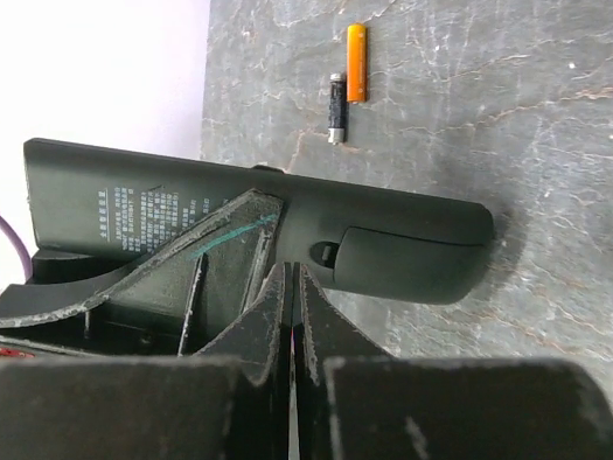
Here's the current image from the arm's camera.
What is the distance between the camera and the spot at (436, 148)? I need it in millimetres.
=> About 217 mm
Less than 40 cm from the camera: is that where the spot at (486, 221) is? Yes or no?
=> Yes
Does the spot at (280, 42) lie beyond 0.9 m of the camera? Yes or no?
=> No
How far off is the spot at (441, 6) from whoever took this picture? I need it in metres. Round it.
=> About 0.21 m
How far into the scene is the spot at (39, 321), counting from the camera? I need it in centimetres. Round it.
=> About 17 cm
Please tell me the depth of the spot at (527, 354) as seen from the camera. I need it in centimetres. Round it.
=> About 18 cm
